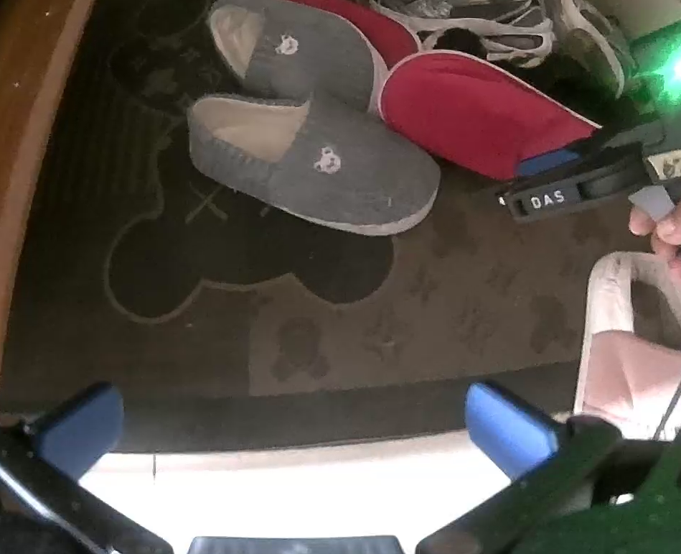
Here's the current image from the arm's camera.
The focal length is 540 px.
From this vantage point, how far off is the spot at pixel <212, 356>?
It's roughly 46.4cm from the lens.
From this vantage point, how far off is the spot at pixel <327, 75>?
It's roughly 50.8cm from the lens.
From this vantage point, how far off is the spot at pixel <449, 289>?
It's roughly 49.6cm from the lens.
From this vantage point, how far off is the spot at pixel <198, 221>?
It's roughly 52.6cm from the lens.
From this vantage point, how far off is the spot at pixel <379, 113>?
It's roughly 50.0cm from the lens.
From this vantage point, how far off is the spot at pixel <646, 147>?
It's roughly 23.7cm from the lens.
